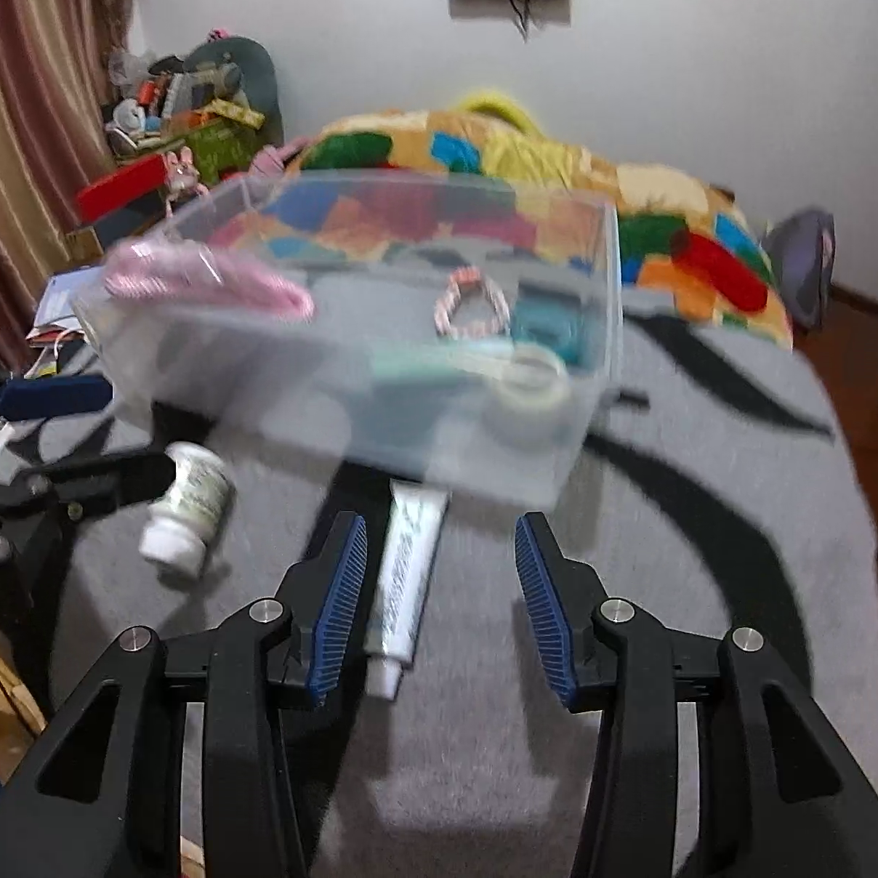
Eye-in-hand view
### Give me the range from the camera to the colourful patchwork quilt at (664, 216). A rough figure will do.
60 cm

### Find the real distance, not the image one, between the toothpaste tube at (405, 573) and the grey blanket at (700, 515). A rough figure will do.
12 cm

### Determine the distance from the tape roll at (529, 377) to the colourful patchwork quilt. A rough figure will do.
67 cm

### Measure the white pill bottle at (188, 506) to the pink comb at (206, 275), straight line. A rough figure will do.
9 cm

